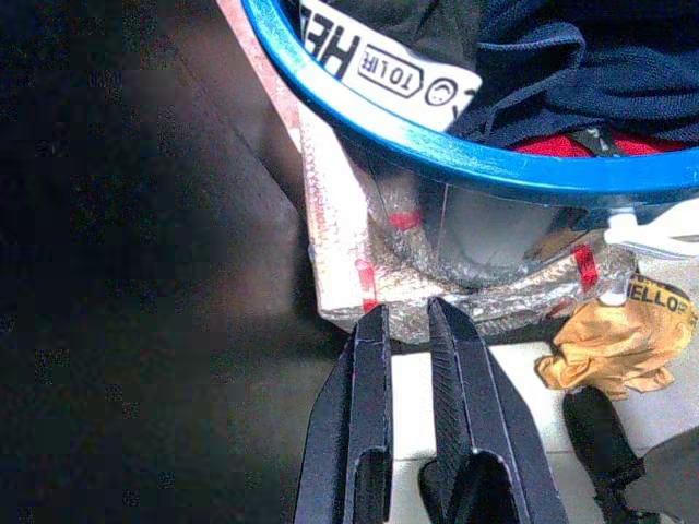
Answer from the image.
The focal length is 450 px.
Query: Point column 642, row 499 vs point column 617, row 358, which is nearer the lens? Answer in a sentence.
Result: Comparing how far point column 642, row 499 and point column 617, row 358 are from the camera, the nearer is point column 642, row 499.
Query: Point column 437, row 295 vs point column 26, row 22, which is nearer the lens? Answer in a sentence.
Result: Comparing how far point column 437, row 295 and point column 26, row 22 are from the camera, the nearer is point column 26, row 22.
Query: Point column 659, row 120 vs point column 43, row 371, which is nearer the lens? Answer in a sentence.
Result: Comparing how far point column 659, row 120 and point column 43, row 371 are from the camera, the nearer is point column 43, row 371.
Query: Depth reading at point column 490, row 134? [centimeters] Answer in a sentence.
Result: In camera coordinates, point column 490, row 134 has a depth of 22.8 centimetres.
